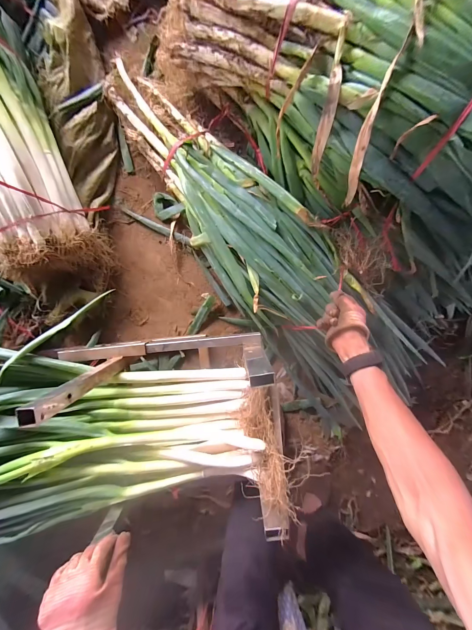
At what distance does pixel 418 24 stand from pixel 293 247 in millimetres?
354

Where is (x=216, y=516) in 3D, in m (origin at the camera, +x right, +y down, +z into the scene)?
(-0.061, 0.624, 0.766)

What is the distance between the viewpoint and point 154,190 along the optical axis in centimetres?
68.2

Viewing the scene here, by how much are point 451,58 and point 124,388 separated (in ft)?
2.568

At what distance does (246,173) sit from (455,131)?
1.176 ft

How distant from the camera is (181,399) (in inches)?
21.98

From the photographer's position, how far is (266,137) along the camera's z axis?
0.552m

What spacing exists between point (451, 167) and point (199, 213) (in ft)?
1.553

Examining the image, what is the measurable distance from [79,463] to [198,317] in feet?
1.347

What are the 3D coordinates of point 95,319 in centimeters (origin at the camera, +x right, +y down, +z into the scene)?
(-40.2, 1.3, 70.9)

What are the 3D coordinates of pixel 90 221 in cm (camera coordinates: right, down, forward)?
(-38.8, -25.1, 66.2)

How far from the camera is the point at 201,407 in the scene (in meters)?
0.555

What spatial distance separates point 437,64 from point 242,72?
31.3 centimetres

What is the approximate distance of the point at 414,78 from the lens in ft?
1.240

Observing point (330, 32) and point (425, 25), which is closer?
point (425, 25)

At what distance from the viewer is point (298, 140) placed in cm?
53.2

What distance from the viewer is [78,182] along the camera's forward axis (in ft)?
2.132

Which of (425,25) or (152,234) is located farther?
(152,234)

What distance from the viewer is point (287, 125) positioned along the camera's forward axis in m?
0.526

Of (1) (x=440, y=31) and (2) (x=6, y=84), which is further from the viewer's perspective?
(2) (x=6, y=84)

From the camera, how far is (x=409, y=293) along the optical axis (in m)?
0.604

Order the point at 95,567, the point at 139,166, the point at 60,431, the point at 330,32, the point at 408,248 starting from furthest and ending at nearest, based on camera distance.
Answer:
the point at 139,166 > the point at 408,248 > the point at 60,431 > the point at 330,32 > the point at 95,567

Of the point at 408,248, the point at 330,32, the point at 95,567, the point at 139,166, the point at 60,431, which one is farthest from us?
the point at 139,166
